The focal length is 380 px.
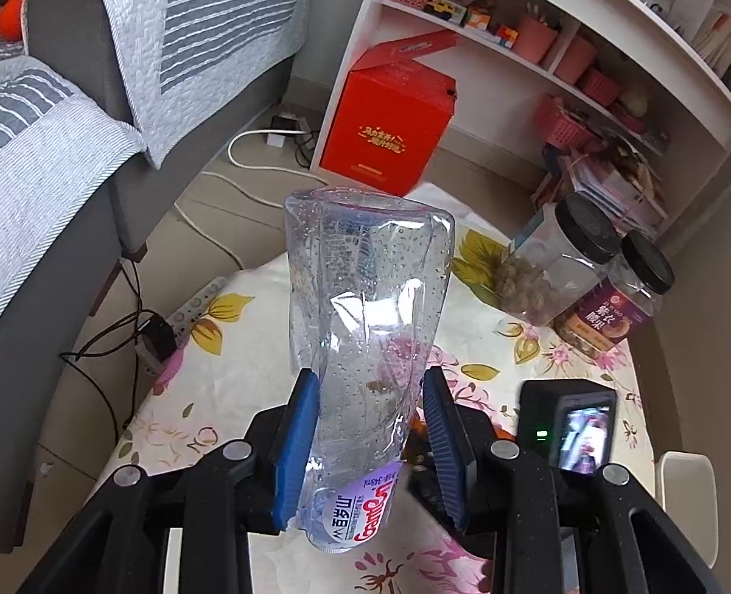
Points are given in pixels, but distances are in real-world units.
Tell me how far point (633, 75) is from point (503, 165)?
1.967 ft

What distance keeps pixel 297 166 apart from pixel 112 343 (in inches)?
24.87

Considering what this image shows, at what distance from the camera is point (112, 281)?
573mm

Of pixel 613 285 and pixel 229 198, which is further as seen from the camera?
pixel 229 198

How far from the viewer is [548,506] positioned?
5.7 cm

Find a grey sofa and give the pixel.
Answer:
(44, 178)

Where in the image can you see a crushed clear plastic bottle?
(367,311)

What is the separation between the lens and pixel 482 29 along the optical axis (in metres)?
0.761

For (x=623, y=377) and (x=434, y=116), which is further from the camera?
(x=434, y=116)

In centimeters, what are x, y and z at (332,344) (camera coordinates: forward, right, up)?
(11.8, -1.0, -1.5)

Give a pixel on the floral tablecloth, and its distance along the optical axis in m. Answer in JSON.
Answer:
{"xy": [233, 391], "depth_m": 0.304}

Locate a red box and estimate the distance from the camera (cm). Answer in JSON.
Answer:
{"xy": [391, 123], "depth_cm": 81.9}

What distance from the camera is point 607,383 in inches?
17.55

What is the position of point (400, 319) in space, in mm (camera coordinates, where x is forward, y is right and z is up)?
(117, 11, -7)

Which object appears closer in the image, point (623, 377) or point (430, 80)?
point (623, 377)

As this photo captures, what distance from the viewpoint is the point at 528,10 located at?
716mm

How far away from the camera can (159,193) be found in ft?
1.963

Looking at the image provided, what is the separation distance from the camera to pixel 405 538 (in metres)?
0.271

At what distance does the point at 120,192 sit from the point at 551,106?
1144mm

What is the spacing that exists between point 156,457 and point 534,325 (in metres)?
0.460

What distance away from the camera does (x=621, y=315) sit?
399 mm
